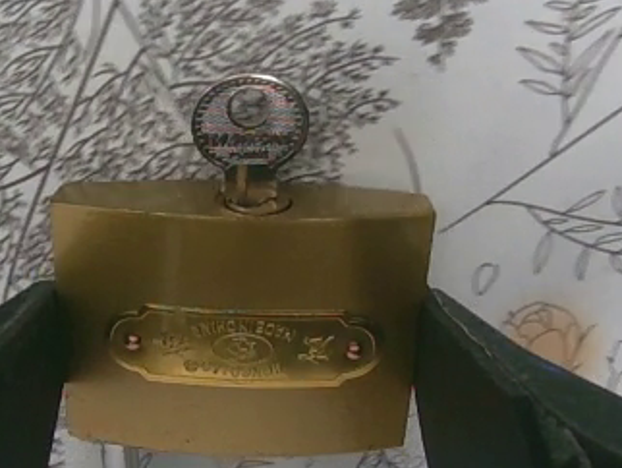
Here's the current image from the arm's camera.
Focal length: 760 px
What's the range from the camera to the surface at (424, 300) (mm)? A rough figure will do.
137 mm
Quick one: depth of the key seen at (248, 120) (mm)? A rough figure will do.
130 mm
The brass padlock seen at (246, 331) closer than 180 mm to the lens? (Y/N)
Y
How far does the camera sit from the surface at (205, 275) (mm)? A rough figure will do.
129 mm
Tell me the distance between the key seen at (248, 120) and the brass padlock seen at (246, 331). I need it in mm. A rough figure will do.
37 mm
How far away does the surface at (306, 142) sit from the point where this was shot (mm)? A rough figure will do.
140 mm
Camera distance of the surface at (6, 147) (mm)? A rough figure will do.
139 mm
